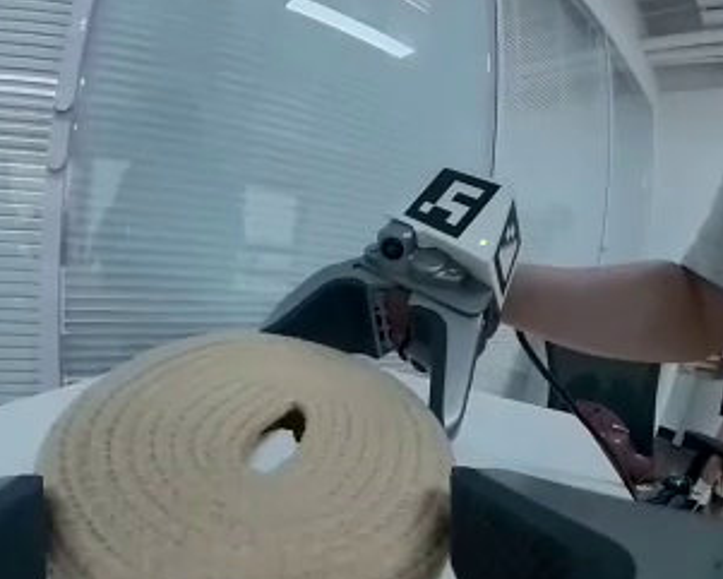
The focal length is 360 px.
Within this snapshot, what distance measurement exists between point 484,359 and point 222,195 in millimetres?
1021

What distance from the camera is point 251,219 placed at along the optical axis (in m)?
0.666

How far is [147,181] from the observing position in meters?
0.533

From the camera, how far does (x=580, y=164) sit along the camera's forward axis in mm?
1542

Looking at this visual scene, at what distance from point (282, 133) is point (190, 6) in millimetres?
302

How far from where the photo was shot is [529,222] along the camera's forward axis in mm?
1298

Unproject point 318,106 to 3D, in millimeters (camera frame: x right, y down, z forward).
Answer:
(-77, -384, 716)

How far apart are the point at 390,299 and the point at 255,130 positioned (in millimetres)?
521

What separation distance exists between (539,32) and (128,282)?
1638 millimetres

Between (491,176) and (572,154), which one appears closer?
(491,176)

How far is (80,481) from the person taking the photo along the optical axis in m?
0.076

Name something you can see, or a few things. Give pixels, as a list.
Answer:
- lid (243, 493)

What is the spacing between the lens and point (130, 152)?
1.659 ft

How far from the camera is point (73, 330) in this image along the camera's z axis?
48.6 cm

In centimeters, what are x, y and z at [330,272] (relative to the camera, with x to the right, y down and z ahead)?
(-2.5, -1.4, 29.3)

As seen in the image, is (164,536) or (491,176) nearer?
(164,536)

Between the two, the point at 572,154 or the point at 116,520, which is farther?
the point at 572,154

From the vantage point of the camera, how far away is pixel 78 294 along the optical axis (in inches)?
19.07
